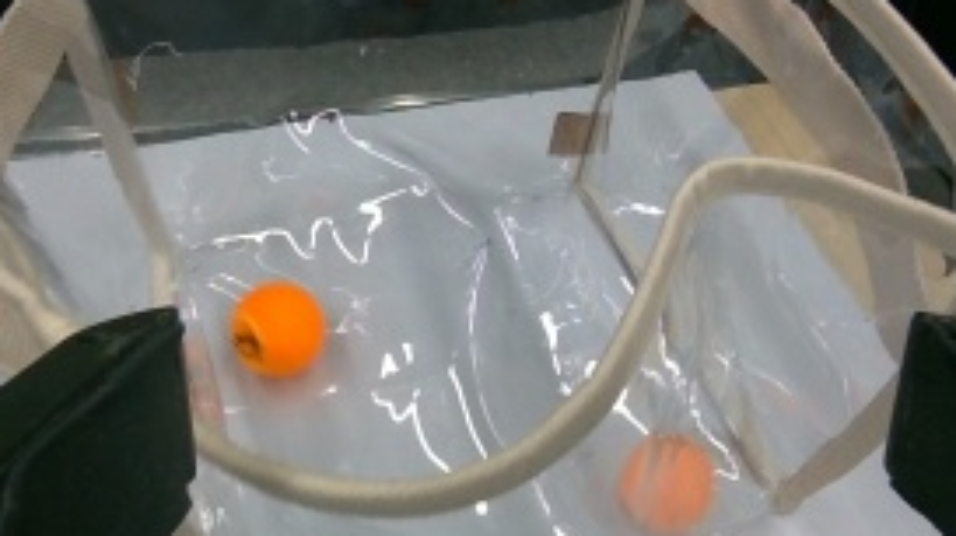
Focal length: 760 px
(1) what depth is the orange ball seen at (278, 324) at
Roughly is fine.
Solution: 13 inches, roughly.
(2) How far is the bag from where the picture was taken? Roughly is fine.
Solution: 17 inches from the camera.
